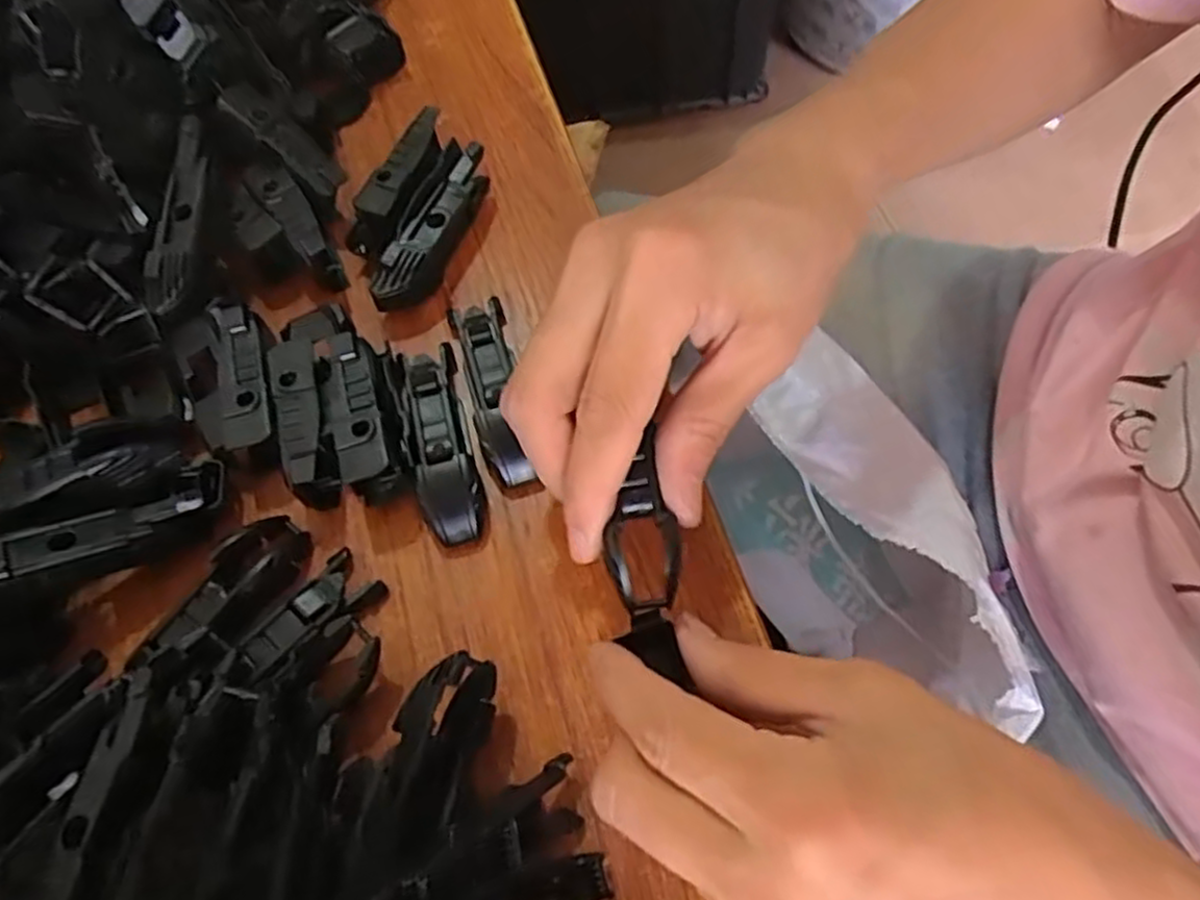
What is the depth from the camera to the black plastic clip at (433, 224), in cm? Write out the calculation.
Edge pixels: (483, 147), (372, 298)
Actual size across the view ≈ 6.9 cm
Apparent size = √((483 − 372)² + (298 − 147)²) = 187 px
Focal length ≈ 780 px
Depth = focal length × actual size ÷ apparent size = 780 × 6.9 ÷ 187 = 28.8 cm
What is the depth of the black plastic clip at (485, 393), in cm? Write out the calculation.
Edge pixels: (472, 307), (518, 488)
Actual size across the view ≈ 6.4 cm
Apparent size = √((518 − 472)² + (488 − 307)²) = 187 px
Depth = focal length × actual size ÷ apparent size = 780 × 6.4 ÷ 187 = 26.7 cm
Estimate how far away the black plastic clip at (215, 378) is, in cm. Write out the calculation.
Edge pixels: (211, 305), (256, 446)
Actual size across the view ≈ 4.9 cm
Apparent size = √((256 − 211)² + (446 − 305)²) = 148 px
Depth = focal length × actual size ÷ apparent size = 780 × 4.9 ÷ 148 = 25.8 cm
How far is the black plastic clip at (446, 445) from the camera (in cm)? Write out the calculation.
Edge pixels: (419, 354), (464, 545)
Actual size across the view ≈ 6.5 cm
Apparent size = √((464 − 419)² + (545 − 354)²) = 196 px
Depth = focal length × actual size ÷ apparent size = 780 × 6.5 ÷ 196 = 25.9 cm
